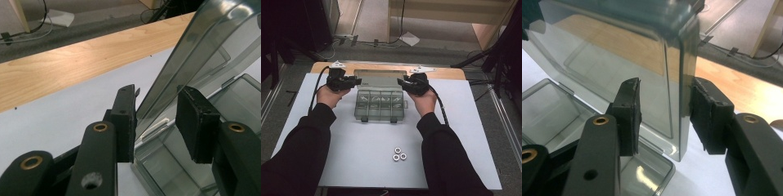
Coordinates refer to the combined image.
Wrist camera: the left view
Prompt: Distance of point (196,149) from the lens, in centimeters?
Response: I'd say 7.3 cm.

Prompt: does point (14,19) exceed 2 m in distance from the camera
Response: No

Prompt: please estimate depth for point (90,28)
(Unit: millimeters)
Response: Looks like 1470 mm.

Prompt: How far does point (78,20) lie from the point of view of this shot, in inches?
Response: Maybe 59.2 in.

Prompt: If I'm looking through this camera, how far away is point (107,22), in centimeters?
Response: It's 155.3 cm away.

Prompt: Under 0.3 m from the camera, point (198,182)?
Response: Yes

